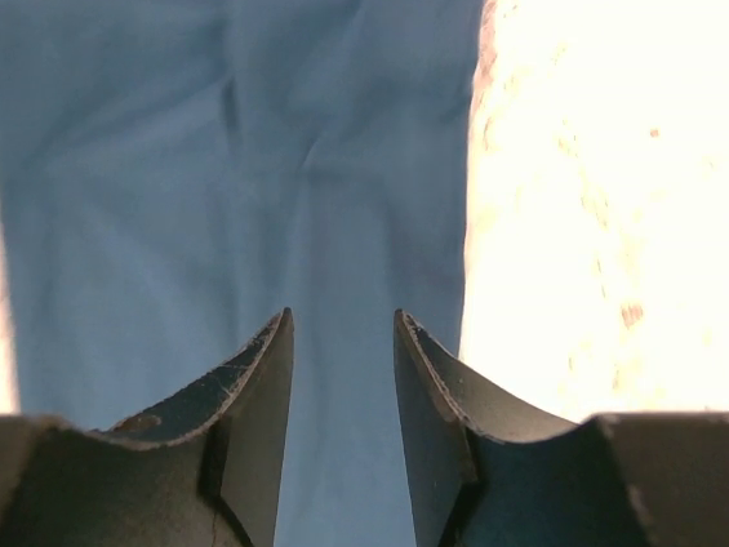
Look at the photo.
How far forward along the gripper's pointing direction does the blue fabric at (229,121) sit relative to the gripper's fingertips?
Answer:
I'd say 12.7 centimetres.
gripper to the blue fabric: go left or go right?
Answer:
I'm going with left.
